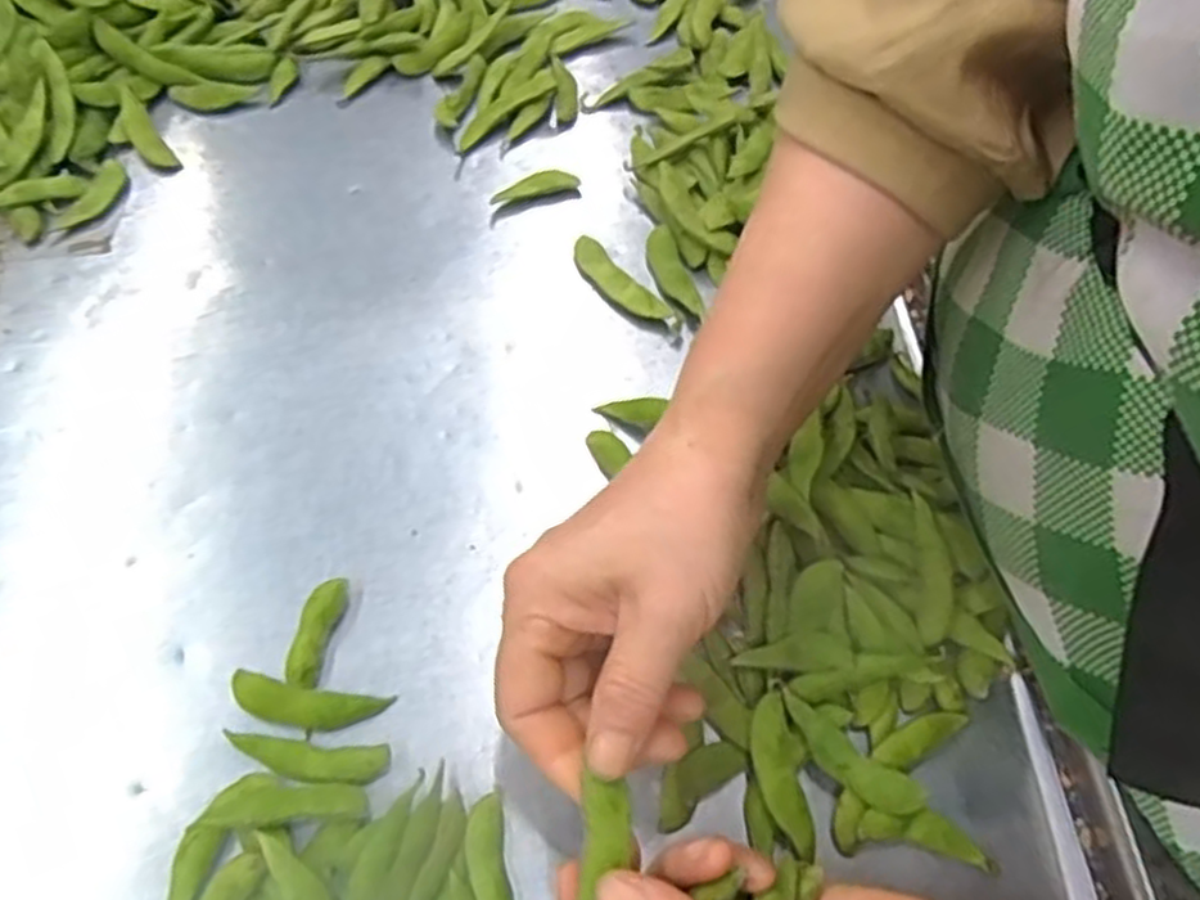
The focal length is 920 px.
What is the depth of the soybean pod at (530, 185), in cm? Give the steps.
Edges: (491, 199), (580, 181)
Physical span: about 4.9 cm
Apparent span = sqrt((580 - 491)^2 + (199 - 181)^2) = 91 px
Distance = focal length * physical span / apparent span = 920 * 4.9 / 91 = 49.5 cm
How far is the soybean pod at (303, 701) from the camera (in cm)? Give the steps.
Edges: (232, 679), (389, 707)
Physical span: about 6.2 cm
Apparent span = sqrt((389 - 232)^2 + (707 - 679)^2) = 159 px
Distance = focal length * physical span / apparent span = 920 * 6.2 / 159 = 35.9 cm
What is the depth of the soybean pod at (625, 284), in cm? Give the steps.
Edges: (575, 242), (666, 322)
Physical span: about 6.2 cm
Apparent span = sqrt((666 - 575)^2 + (322 - 242)^2) = 121 px
Distance = focal length * physical span / apparent span = 920 * 6.2 / 121 = 47.1 cm
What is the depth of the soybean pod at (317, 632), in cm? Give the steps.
Edges: (337, 577), (294, 684)
Physical span: about 4.6 cm
Apparent span = sqrt((337 - 294)^2 + (684 - 577)^2) = 115 px
Distance = focal length * physical span / apparent span = 920 * 4.6 / 115 = 36.8 cm
